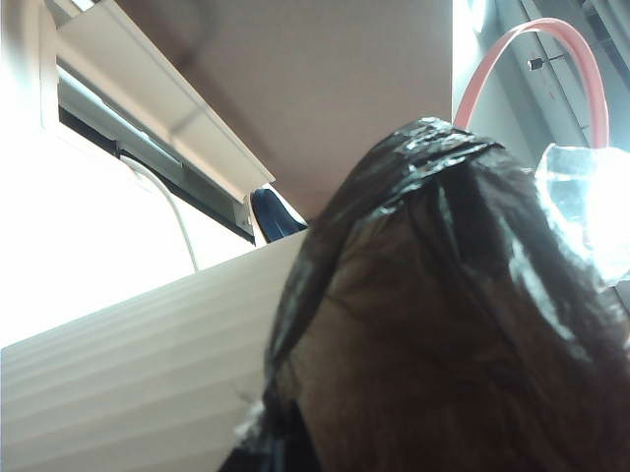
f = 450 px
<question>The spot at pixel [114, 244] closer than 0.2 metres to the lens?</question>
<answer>nope</answer>
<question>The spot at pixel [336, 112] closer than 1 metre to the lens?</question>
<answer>yep</answer>
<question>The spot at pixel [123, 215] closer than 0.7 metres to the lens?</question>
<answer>yep</answer>
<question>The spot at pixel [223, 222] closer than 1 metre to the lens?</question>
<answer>yep</answer>
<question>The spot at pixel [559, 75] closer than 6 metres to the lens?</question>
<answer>yep</answer>
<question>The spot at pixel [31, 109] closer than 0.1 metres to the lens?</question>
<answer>nope</answer>
